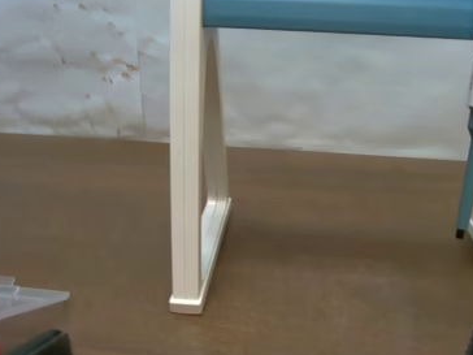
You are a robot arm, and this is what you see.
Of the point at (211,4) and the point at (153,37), the point at (153,37) is lower.
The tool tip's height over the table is 17.4cm.
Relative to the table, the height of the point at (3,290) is 0.0cm.
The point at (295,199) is 0.0cm above the table.
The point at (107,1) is 19.2cm above the table.
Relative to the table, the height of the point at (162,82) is 8.9cm.
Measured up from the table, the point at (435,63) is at 13.4cm.
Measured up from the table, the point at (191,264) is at 4.3cm.
